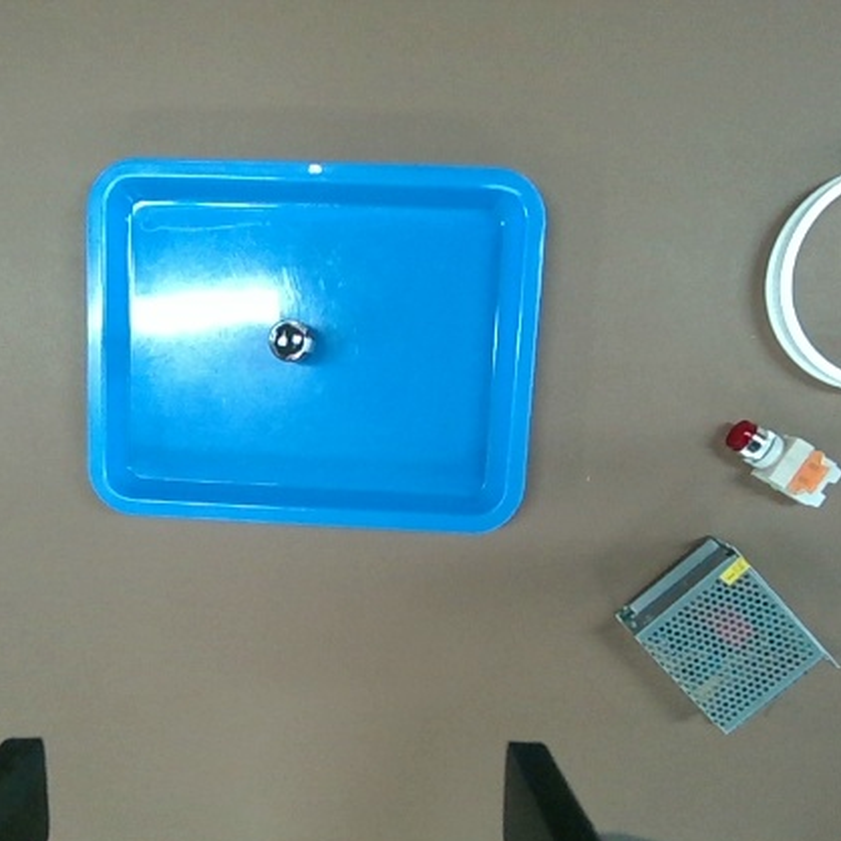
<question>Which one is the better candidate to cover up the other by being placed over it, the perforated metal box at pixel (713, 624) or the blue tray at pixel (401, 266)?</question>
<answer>the blue tray</answer>
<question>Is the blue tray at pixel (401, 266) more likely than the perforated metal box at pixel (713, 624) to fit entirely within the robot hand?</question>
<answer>no</answer>
